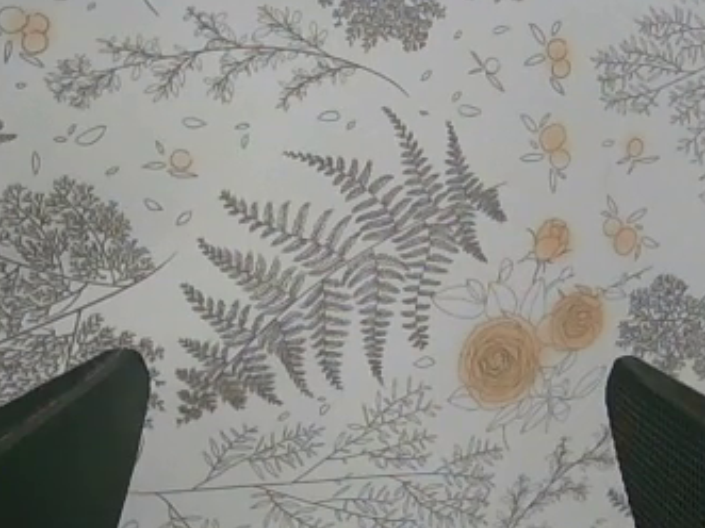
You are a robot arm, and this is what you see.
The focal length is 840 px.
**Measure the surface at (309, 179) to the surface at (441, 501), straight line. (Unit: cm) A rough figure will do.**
From the surface at (309, 179) to the surface at (441, 501) it is 15 centimeters.

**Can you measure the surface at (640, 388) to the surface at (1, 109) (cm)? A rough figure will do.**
The 3D distance between the surface at (640, 388) and the surface at (1, 109) comes to 24 centimeters.

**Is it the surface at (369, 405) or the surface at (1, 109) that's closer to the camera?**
Of the two, the surface at (369, 405) and the surface at (1, 109), the one nearest the camera is the surface at (1, 109).

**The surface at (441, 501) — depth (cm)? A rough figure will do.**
From the lens, the surface at (441, 501) is about 36 centimeters away.

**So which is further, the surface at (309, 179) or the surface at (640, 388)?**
Seen from the camera, of the surface at (309, 179) and the surface at (640, 388) the further one is the surface at (309, 179).

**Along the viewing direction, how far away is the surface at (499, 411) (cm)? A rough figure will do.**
By my estimate, the surface at (499, 411) is 36 centimeters from the camera.

